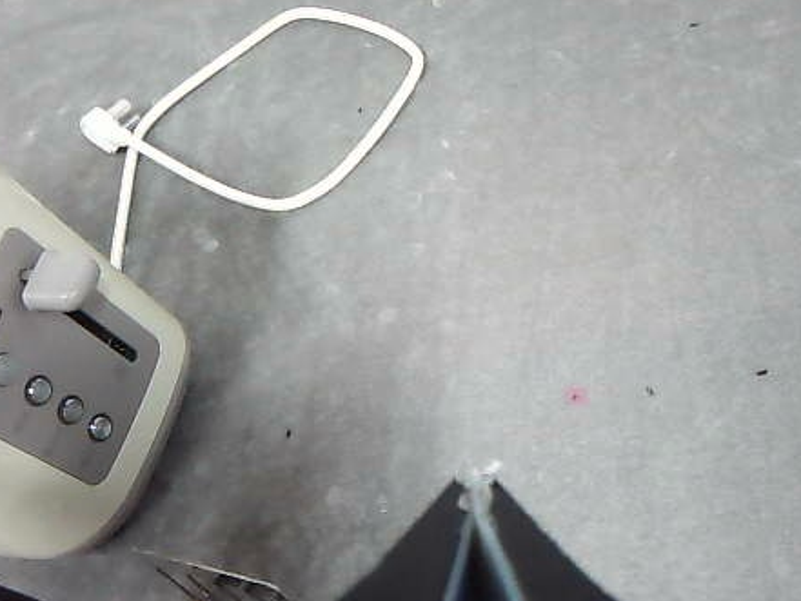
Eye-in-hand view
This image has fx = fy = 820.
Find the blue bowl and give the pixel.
Blue bowl not found
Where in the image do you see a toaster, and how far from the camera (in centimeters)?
(20, 396), 35.6 cm
